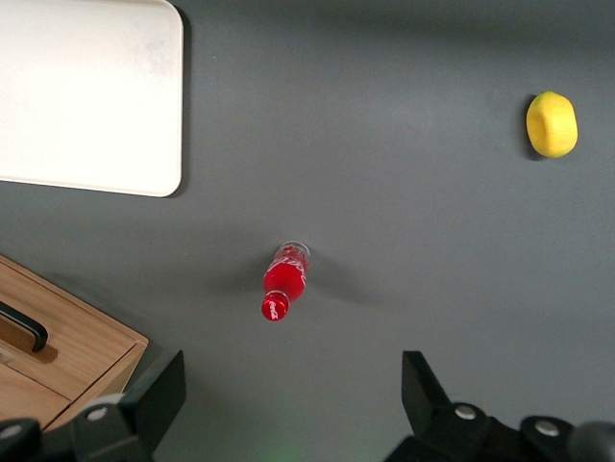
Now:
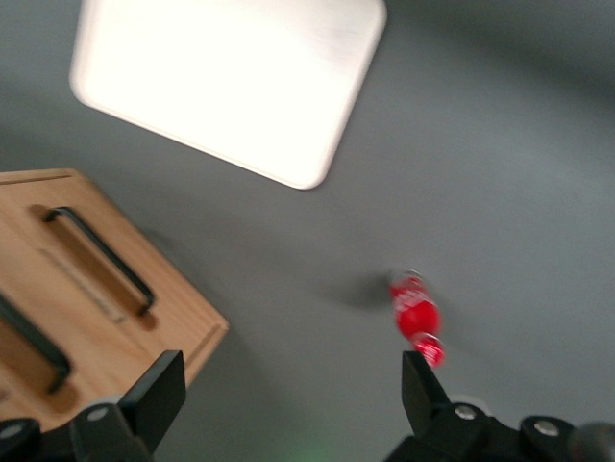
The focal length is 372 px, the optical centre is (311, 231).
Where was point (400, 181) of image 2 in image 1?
[252, 162]
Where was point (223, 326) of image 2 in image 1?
[141, 344]
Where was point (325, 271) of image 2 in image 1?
[217, 265]
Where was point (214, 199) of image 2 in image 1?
[97, 228]
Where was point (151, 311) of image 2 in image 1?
[49, 344]
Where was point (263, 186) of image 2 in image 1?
[135, 203]
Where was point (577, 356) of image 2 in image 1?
[472, 277]
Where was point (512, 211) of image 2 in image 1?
[362, 159]
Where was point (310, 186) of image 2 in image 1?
[174, 190]
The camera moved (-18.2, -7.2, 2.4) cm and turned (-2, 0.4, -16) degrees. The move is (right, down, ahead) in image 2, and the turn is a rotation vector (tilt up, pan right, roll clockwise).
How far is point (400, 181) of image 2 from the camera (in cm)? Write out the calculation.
In image 1: (252, 162)
Lens distortion: small
Without the rotation = (252, 162) rotated by (2, -0.4, 16) degrees = (272, 134)
Shift in x = 272 - 400 = -128 px
Pixels from centre = 272 - 311 = -39 px
Depth = (focal length · move right - pixels from centre · move ahead) / shift = (372 · (-18.2) - (-39) · 2.4) / (-128) = (-6770.4 - (-93.6)) / (-128) = -6676.8 / (-128) = 52.2 cm
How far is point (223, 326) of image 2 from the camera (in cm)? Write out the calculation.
In image 1: (141, 344)
Lens distortion: small
Without the rotation = (141, 344) rotated by (2, -0.4, 16) degrees = (116, 279)
Shift in x = 116 - 223 = -107 px
Pixels from centre = 116 - 311 = -195 px
Depth = (focal length · move right - pixels from centre · move ahead) / shift = (372 · (-18.2) - (-195) · 2.4) / (-107) = (-6770.4 - (-468)) / (-107) = -6302.4 / (-107) = 58.9 cm
